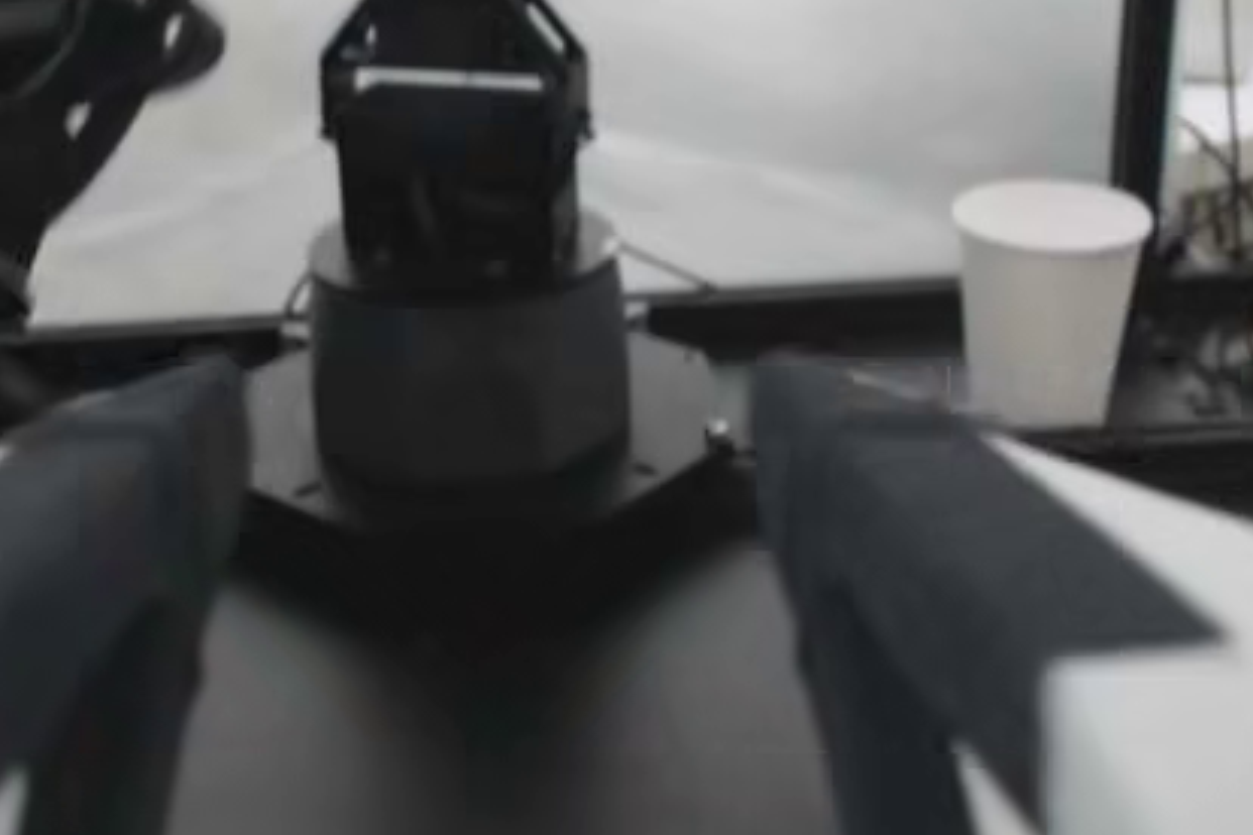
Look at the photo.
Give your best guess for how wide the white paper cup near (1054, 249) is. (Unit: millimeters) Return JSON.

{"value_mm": 62}

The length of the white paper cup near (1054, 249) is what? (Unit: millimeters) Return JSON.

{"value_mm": 101}

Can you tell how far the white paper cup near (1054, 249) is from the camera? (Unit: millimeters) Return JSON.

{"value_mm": 729}

